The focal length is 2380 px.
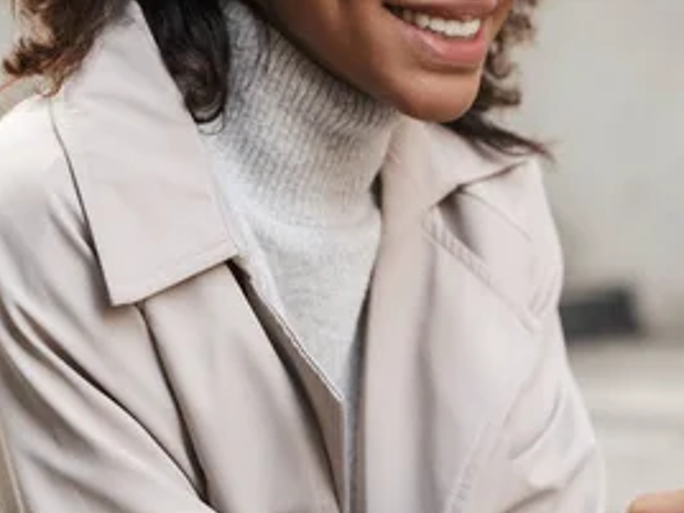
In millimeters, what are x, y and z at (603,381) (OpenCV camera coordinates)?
(722, 345, 6553)

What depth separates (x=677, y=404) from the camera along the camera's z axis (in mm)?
6068

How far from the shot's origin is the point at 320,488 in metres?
1.87

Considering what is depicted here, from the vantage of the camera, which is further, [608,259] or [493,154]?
[608,259]

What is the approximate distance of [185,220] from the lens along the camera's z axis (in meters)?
1.80

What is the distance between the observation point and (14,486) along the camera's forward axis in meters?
1.73

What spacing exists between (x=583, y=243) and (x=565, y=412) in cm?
562

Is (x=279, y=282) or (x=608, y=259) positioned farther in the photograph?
(x=608, y=259)

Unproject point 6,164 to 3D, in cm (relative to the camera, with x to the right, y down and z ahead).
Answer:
(-25, -7, 179)

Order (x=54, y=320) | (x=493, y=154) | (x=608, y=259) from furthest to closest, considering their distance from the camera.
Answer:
(x=608, y=259), (x=493, y=154), (x=54, y=320)

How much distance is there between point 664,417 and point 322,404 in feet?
13.5

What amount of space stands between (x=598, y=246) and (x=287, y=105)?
5.77 metres

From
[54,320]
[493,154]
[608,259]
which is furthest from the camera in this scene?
[608,259]

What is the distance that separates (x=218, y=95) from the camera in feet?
6.29

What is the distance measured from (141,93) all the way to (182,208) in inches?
4.0

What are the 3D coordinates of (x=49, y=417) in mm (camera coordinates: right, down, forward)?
(-212, 116, 1729)

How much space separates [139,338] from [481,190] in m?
0.42

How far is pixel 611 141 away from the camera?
7588mm

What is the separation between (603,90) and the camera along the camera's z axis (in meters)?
7.60

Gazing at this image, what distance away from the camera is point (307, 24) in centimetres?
187

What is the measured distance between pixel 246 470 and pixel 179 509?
10cm

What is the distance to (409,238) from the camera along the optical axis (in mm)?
2002

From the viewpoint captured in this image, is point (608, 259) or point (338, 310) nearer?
point (338, 310)
